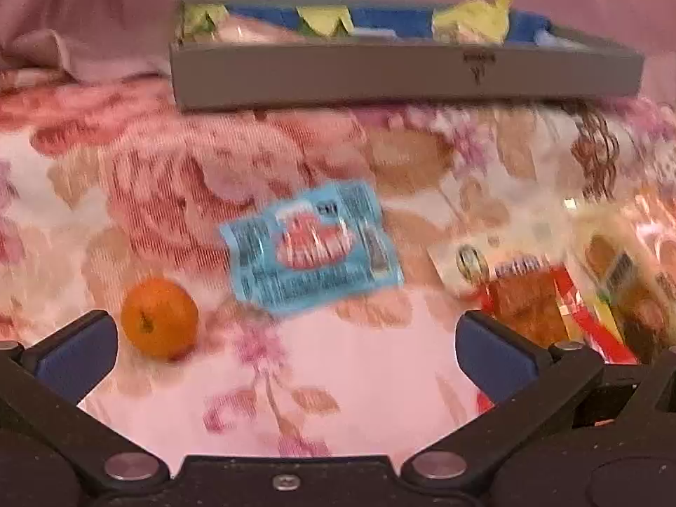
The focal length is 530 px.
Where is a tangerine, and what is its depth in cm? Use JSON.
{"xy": [158, 311], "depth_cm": 21.7}
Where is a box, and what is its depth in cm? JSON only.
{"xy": [317, 71], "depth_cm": 28.6}
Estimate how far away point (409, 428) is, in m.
0.201
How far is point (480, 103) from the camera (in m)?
0.322
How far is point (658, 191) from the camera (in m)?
0.343
